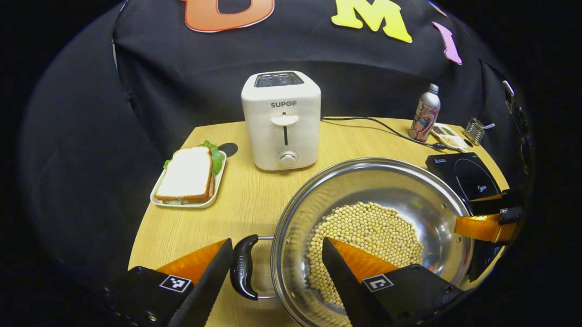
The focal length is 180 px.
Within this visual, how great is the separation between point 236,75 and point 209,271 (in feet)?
1.658

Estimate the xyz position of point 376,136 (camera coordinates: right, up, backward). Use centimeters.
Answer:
(21.8, 8.0, -39.9)

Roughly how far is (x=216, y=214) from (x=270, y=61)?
0.451 metres

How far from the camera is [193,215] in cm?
22.1

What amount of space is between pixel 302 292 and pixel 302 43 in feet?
1.942

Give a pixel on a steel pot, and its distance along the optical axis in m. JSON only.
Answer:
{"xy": [426, 197], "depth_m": 0.187}

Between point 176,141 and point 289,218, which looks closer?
point 289,218

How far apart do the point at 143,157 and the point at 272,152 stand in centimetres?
44.4

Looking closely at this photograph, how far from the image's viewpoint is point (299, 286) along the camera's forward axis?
0.140 metres

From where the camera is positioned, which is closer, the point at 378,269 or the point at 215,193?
the point at 378,269

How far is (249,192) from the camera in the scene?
0.869 ft

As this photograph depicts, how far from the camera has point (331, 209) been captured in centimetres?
22.0

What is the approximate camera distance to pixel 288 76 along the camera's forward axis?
31.1cm

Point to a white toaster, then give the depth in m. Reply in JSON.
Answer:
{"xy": [283, 119], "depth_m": 0.225}

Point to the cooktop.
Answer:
(464, 175)

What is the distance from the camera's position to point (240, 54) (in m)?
0.374

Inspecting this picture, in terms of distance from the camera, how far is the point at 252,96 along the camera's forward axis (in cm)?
21.2

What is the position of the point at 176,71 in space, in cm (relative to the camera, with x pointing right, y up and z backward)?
(-32.5, 31.1, -35.4)

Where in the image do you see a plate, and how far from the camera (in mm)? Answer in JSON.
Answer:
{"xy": [217, 183], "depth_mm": 268}

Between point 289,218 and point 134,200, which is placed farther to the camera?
point 134,200

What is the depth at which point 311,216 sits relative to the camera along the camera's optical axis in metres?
0.198
